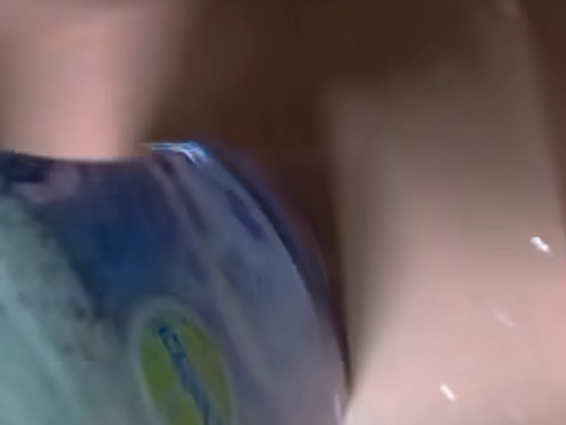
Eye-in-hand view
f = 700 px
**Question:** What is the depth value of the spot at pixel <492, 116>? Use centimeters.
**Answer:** 15.5 centimeters.

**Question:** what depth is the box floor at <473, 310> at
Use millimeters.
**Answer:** 160 millimeters.

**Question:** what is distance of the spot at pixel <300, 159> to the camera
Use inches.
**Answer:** 6.5 inches.

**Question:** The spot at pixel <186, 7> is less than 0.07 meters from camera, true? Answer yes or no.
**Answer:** No.

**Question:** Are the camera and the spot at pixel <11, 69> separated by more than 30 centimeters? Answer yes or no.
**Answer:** No.

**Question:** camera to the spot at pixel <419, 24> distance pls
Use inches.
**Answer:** 6.2 inches.

